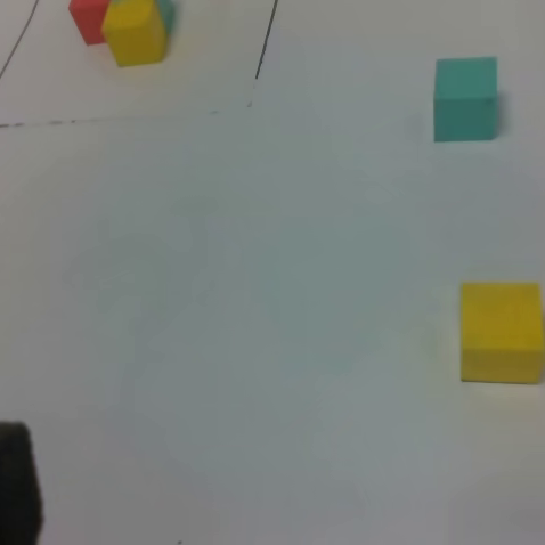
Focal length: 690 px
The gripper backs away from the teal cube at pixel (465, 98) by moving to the left.
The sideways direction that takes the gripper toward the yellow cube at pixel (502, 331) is right.
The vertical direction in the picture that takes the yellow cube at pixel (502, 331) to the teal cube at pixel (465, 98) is up.
